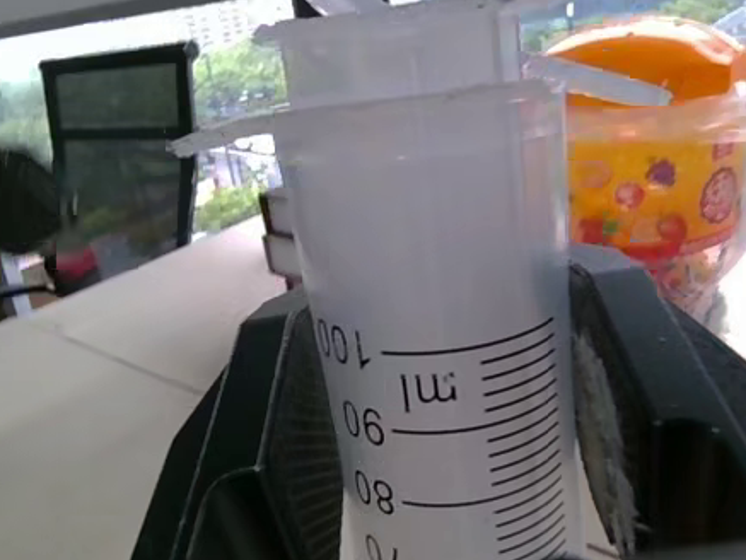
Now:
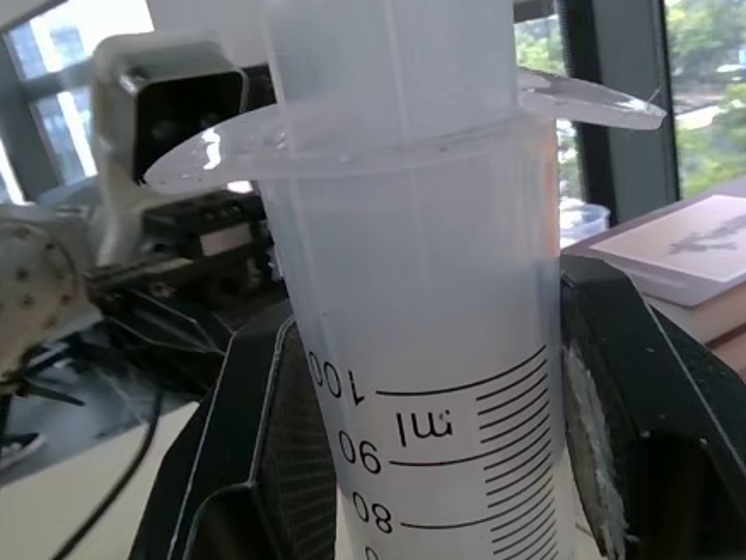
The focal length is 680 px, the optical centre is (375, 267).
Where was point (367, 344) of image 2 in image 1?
moved
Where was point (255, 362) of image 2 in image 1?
on the gripper
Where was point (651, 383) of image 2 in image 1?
on the gripper
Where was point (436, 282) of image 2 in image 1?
moved
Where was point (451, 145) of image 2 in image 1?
moved
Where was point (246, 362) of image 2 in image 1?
on the gripper
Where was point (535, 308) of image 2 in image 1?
moved
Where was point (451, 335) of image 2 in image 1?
moved
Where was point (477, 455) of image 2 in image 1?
moved
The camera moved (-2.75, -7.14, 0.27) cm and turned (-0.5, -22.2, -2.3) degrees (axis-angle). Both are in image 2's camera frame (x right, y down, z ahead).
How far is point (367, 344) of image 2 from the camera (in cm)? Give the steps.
Match in image 1: it moved, so can't triangulate
Estimated depth ≈ 7.6 cm
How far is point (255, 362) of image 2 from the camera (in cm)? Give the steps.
Match in image 1: it moves with the camera, so can't triangulate
Estimated depth ≈ 7.7 cm
